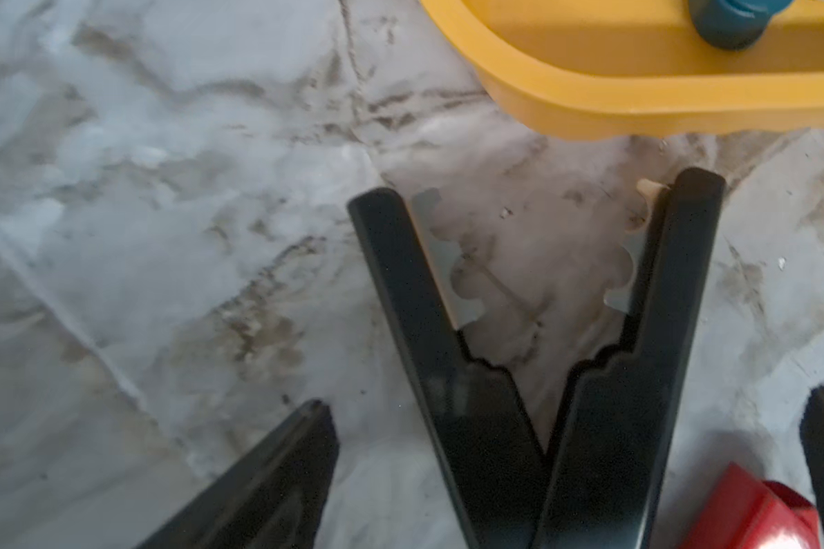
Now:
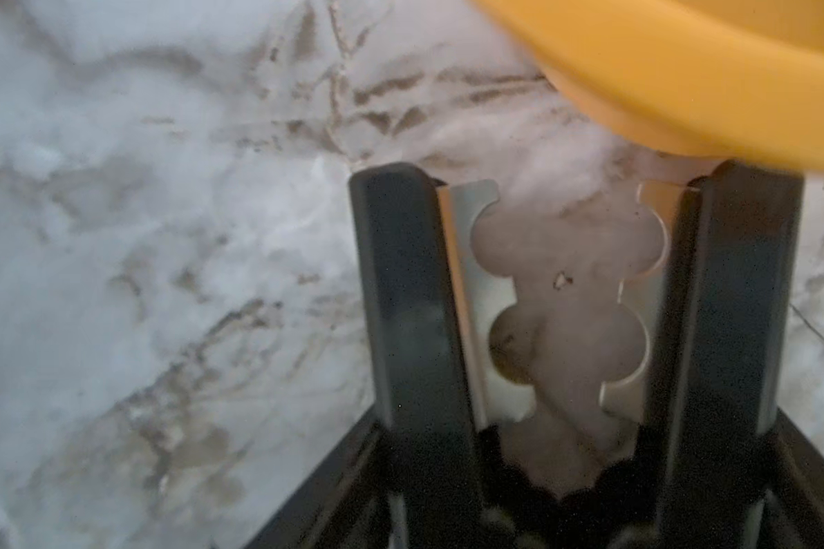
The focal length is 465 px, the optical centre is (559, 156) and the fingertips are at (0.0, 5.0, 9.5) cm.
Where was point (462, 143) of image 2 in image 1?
[439, 133]
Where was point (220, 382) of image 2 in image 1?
[285, 290]
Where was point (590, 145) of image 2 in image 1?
[519, 132]
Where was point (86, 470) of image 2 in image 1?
[193, 354]
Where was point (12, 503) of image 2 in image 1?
[140, 380]
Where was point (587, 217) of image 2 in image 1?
[519, 174]
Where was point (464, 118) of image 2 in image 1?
[440, 118]
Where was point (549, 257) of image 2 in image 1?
[497, 199]
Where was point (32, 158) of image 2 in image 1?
[145, 154]
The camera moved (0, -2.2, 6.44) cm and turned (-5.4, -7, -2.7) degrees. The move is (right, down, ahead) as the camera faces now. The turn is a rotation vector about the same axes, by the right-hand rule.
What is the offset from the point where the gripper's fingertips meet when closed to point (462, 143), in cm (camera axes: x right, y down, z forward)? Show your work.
Match in image 1: (439, 133)
Lens distortion: small
Without the rotation = (439, 133) rotated by (5.4, 7, 2.7) degrees = (499, 86)
Shift in y = 86 - 143 = -57 px
Pixels from centre = 86 - 156 = -70 px
Depth = (focal length * move down - pixels from centre * move ahead) / shift = (465 * (-2.2) - (-70) * 6.44) / (-57) = (-1023 - (-450.8)) / (-57) = -572.2 / (-57) = 10.0 cm
Right of the camera = (x - centre x) * depth / focal length = (462 - 559) * 10.0 / 465 = -2.1 cm
Down from the camera = (y - centre y) * depth / focal length = (143 - 156) * 10.0 / 465 = -0.3 cm
Offset = (right, down, depth) - fingertips = (-2.1, -0.3, 10.0) - (0.0, 5.0, 9.5) = (-2.1, -5.3, 0.5) cm
Is that point where the fingertips would close? no
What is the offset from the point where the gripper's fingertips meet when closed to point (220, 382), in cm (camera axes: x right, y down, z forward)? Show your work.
Match in image 1: (285, 290)
Lens distortion: small
Without the rotation = (285, 290) rotated by (5.4, 7, 2.7) degrees = (357, 226)
Shift in y = 226 - 382 = -156 px
Pixels from centre = 226 - 156 = 70 px
Depth = (focal length * move down - pixels from centre * move ahead) / shift = (465 * (-2.2) - 70 * 6.44) / (-156) = (-1023 - 450.8) / (-156) = -1473.8 / (-156) = 9.4 cm
Right of the camera: about -6.9 cm
Down from the camera: about 4.3 cm
Offset = (right, down, depth) - fingertips = (-6.9, 4.3, 9.4) - (0.0, 5.0, 9.5) = (-6.9, -0.7, -0.1) cm
Is that point where the fingertips would close? no
